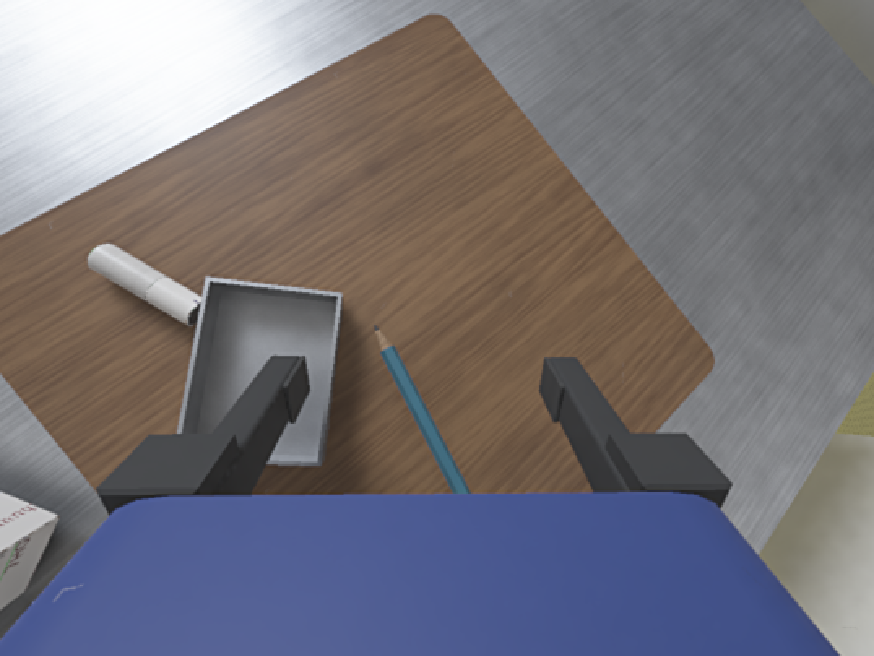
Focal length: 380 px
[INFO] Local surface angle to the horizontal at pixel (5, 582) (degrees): 90
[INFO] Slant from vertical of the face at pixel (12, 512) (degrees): 17
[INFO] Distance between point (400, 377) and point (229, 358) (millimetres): 84
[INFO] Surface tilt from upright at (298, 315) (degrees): 90
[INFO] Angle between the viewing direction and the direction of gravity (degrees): 14
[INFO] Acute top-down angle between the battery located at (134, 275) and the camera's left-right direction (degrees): 31
